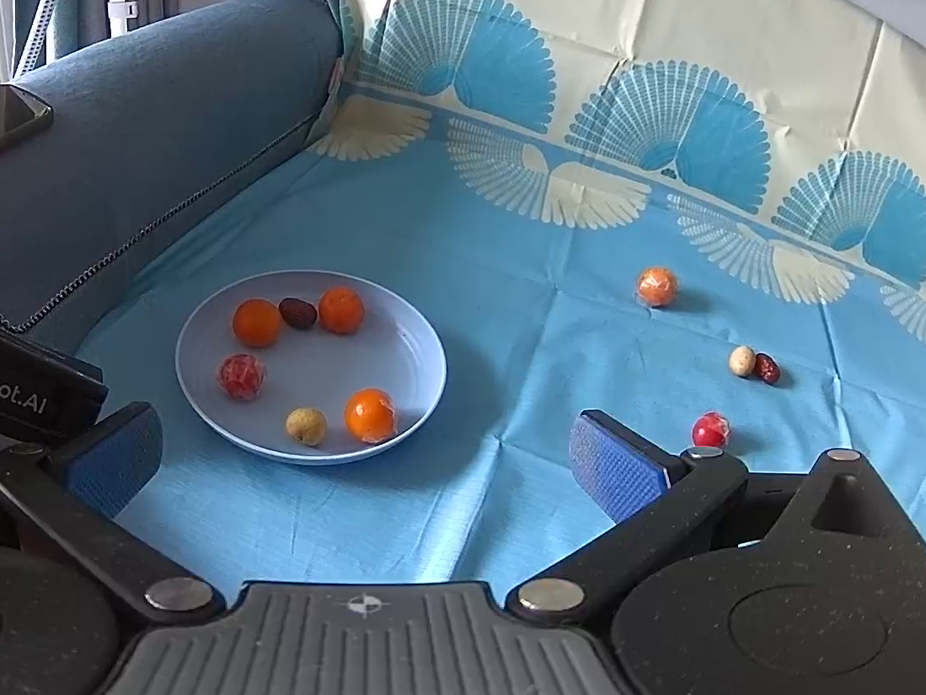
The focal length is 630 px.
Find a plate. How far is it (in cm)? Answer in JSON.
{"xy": [313, 366], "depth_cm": 47.7}
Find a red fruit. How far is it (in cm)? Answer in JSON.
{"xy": [711, 427], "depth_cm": 42.9}
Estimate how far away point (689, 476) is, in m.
0.083
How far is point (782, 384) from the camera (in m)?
0.498
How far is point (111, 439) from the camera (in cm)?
10.5
